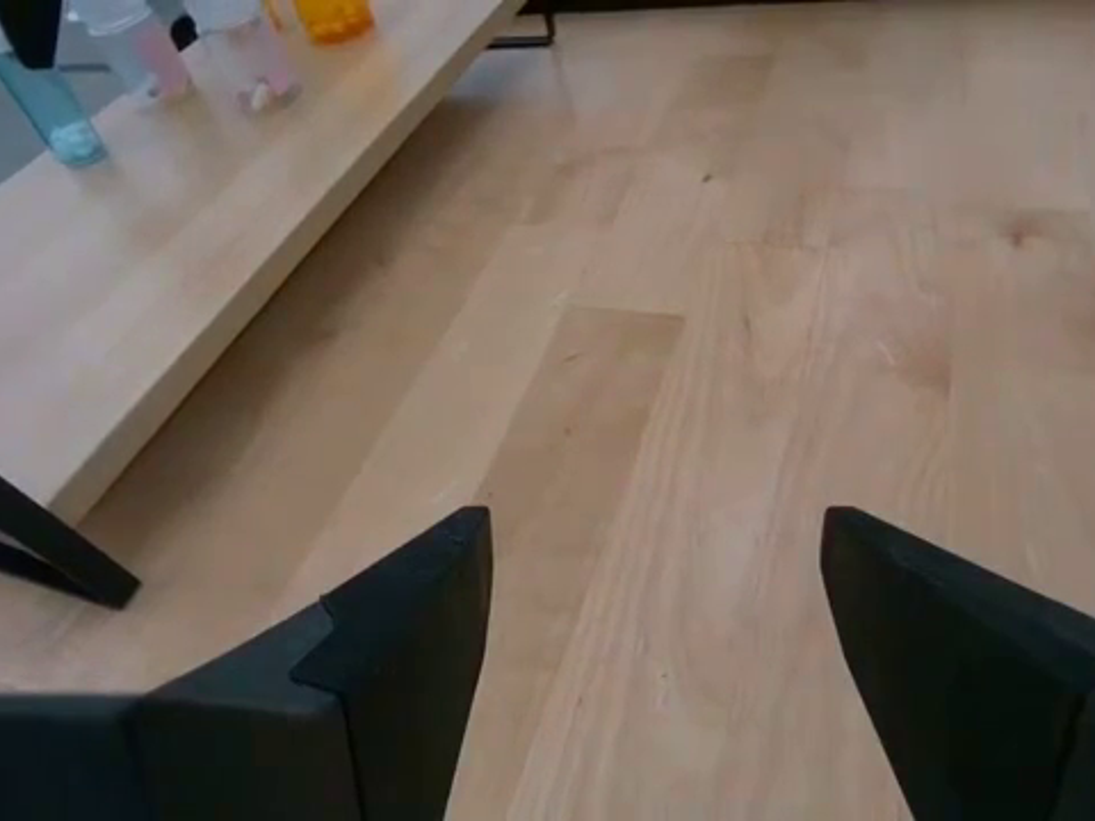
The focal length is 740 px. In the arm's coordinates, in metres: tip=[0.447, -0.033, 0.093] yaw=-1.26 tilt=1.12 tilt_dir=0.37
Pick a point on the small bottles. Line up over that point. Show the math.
Small bottles: pixel (46, 92)
Spot straight below the gripper: (680, 771)
Gap right in the picture ~ -0.253 m
Gap up in the picture ~ 0.267 m
Picture right, in the arm's axes = (cos(yaw), sin(yaw)) = (cos(-1.26), sin(-1.26)) = (0.306, -0.952)
Picture up, in the arm's axes = (-sin(yaw), cos(yaw)) = (0.952, 0.306)
Move = gap right * picture right + gap up * picture up = -0.253 * (0.306, -0.952) + 0.267 * (0.952, 0.306) = (0.177, 0.323) m
Goal = tip + move = (0.447, -0.033) + (0.177, 0.323) = (0.624, 0.290) m
Distance to move = sqrt(0.177**2 + 0.323**2) = 0.368 m
Already lined up (within 0.02 m)? 0.368 >= 0.02, so no
